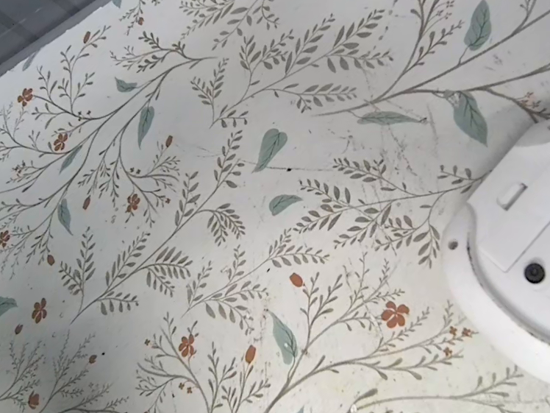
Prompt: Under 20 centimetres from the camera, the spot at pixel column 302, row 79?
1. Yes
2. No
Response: 2. No

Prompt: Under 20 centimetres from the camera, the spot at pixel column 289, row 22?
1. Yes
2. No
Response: 2. No

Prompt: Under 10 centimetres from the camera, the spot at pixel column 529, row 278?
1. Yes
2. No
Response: 2. No

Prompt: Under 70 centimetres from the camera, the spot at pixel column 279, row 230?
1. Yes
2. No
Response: 1. Yes

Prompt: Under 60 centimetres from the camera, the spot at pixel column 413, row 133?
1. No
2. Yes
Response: 2. Yes

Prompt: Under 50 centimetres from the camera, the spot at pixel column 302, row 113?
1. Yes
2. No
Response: 1. Yes

